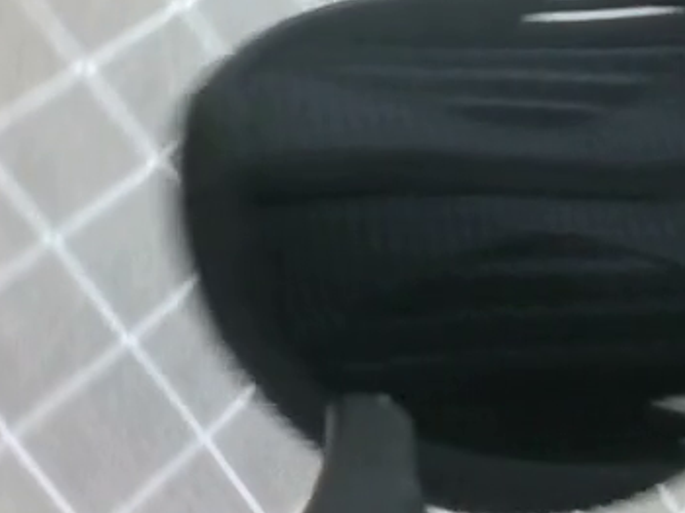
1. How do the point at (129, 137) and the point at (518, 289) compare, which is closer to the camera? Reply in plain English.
In the depth comparison of the point at (129, 137) and the point at (518, 289), the closer one is the point at (518, 289).
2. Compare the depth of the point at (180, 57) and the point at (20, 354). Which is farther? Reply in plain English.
Comparing how far the point at (180, 57) and the point at (20, 354) are from the camera, the farther is the point at (180, 57).
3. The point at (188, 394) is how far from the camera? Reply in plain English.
Seen from the camera, the point at (188, 394) lies at a depth of 0.368 metres.
